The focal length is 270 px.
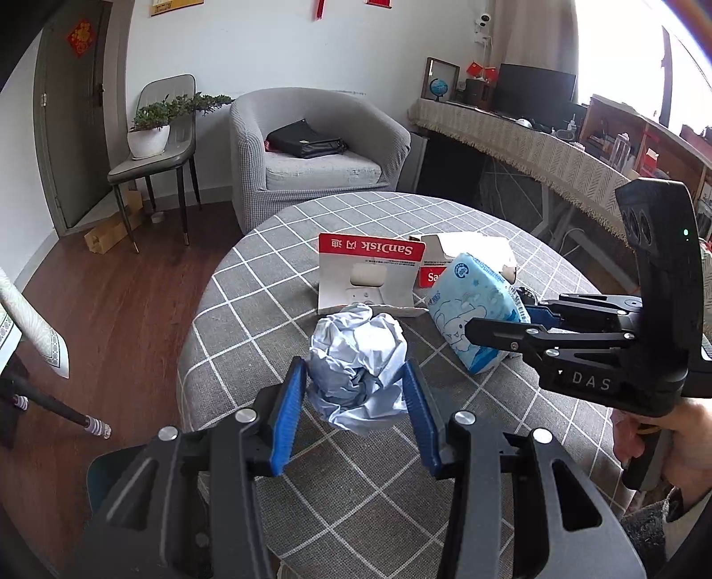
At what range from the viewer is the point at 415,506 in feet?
0.348

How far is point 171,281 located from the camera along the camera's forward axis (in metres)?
0.919

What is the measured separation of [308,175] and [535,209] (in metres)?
1.176

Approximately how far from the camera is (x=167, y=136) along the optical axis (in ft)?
2.967

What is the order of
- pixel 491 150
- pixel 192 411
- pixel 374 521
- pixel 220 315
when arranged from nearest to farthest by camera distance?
pixel 374 521
pixel 192 411
pixel 220 315
pixel 491 150

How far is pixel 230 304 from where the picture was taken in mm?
192

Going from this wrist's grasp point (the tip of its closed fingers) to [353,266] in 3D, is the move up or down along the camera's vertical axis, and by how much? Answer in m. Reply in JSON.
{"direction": "up", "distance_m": 0.056}

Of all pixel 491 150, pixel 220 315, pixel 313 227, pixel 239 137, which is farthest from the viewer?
pixel 491 150

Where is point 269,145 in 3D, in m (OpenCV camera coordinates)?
(-0.405, -0.715, 1.123)

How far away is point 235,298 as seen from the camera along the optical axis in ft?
0.646

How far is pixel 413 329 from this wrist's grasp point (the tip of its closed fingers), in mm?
82

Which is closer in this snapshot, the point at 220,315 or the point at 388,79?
the point at 220,315

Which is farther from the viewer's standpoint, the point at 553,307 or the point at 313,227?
the point at 313,227

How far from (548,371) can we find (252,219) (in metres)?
1.023

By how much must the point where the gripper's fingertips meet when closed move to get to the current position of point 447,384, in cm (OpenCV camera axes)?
(6.1, 2.4, 3.5)

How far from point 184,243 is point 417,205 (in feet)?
3.861

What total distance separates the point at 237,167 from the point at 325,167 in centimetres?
33.0

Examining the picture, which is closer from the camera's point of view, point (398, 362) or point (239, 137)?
point (398, 362)

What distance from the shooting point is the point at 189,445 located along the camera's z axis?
6.1 centimetres

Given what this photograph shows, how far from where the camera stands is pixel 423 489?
113mm

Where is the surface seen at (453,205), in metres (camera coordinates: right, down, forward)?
(0.159, -0.143, 0.399)

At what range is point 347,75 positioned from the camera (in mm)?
1161

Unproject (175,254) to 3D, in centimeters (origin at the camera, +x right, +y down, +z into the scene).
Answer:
(-81.7, -18.9, 105.2)

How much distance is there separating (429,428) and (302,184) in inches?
39.31

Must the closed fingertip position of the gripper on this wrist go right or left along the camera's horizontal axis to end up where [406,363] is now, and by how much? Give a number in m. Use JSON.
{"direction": "right", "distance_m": 0.022}

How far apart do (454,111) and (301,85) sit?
2.693ft

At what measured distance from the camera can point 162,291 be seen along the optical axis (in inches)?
34.44
